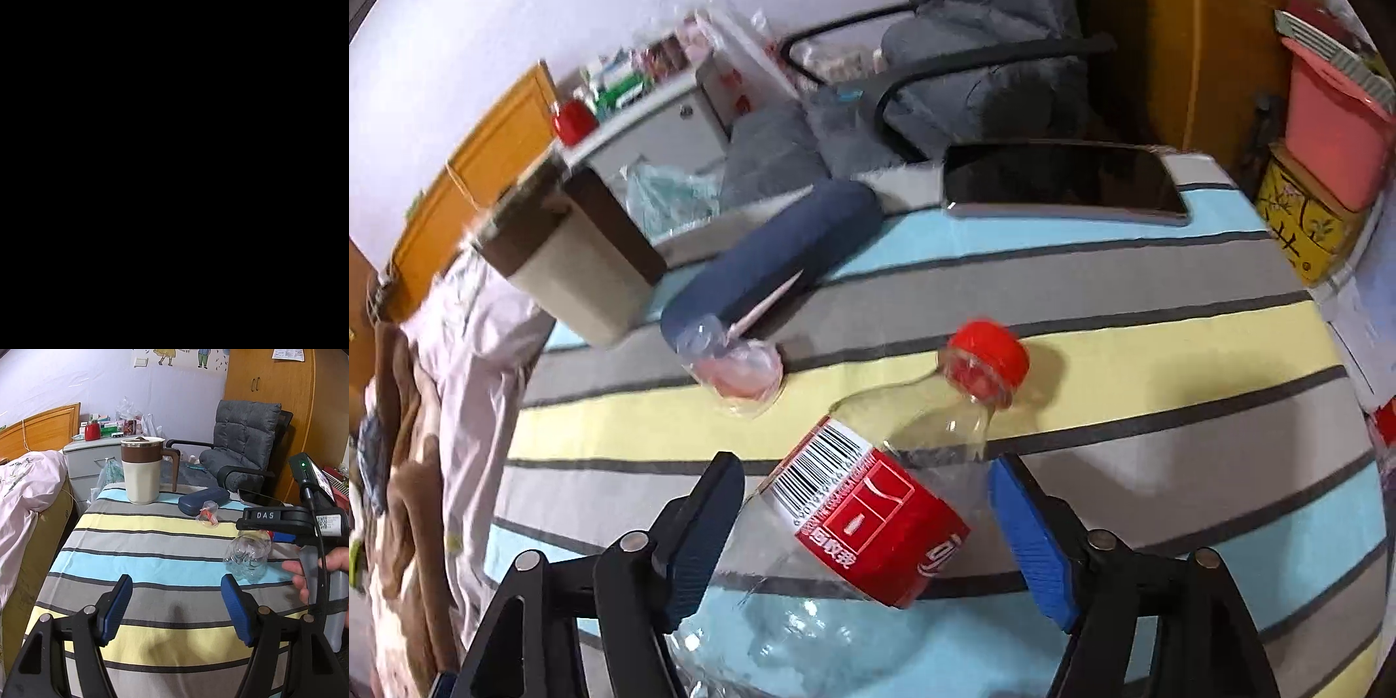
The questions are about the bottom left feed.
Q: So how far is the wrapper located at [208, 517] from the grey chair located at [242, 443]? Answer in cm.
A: 47.6 centimetres.
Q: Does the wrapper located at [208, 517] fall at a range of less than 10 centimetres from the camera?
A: No.
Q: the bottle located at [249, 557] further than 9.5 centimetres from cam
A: Yes.
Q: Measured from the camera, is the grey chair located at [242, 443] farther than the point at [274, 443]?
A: Yes.
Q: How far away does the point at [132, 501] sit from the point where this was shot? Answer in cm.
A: 34.5 centimetres.
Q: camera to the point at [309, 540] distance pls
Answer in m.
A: 0.121 metres.
